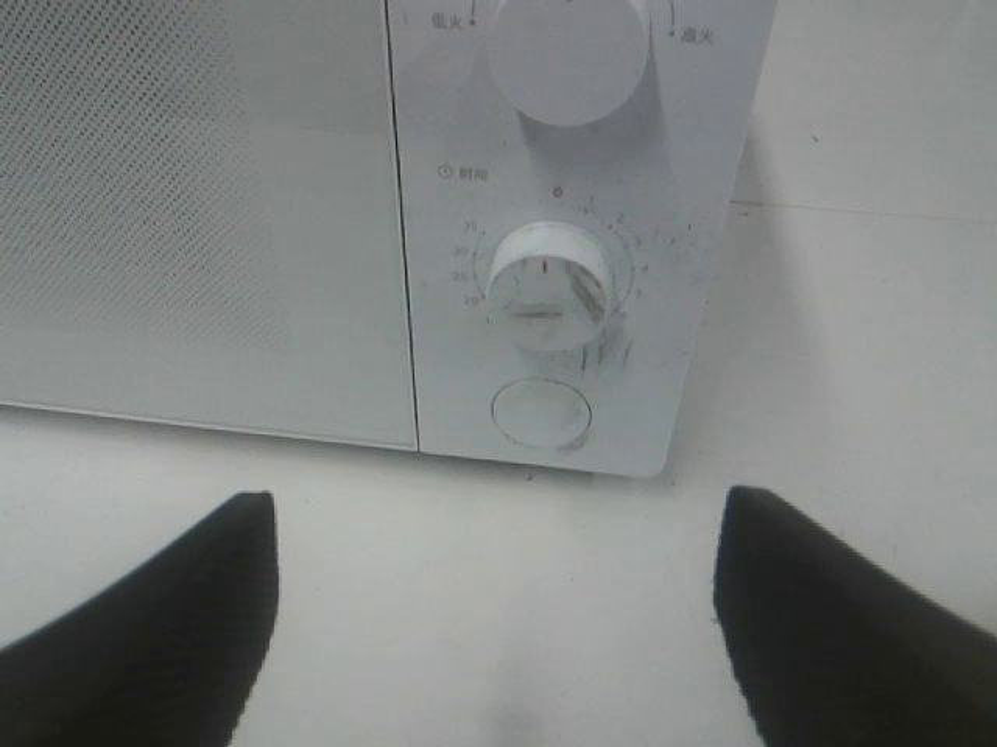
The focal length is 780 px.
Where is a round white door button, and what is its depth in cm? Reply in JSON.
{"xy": [542, 413], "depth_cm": 27.8}
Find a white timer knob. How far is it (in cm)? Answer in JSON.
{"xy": [546, 296], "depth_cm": 22.2}
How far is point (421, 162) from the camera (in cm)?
21.9
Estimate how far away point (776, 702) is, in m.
0.102
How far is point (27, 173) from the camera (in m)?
0.243
